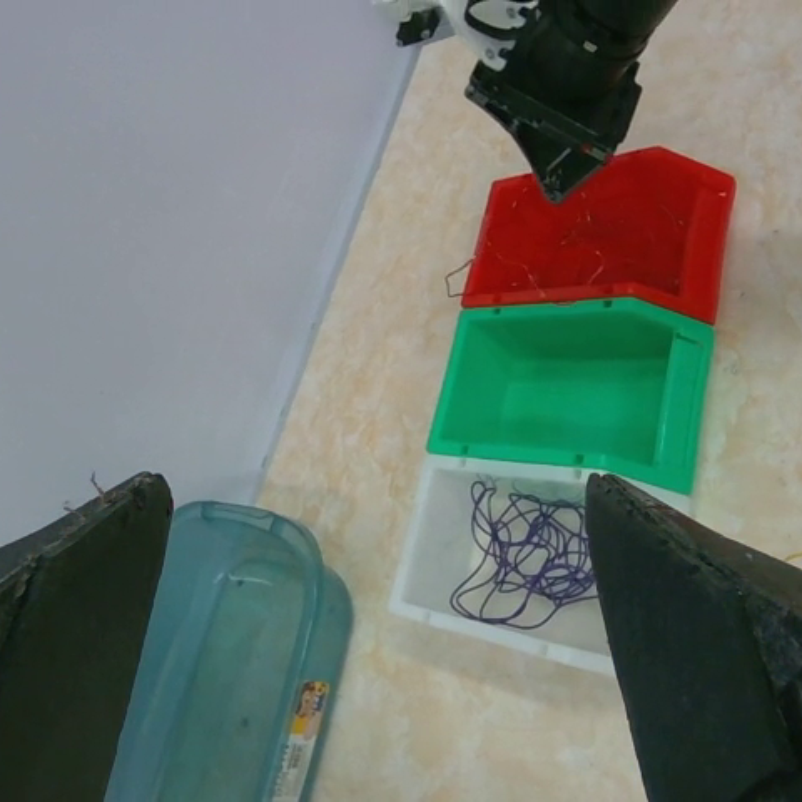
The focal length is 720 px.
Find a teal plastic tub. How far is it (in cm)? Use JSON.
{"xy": [577, 380], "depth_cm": 57.7}
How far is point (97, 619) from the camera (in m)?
0.11
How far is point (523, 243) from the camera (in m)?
0.62
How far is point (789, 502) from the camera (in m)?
0.45
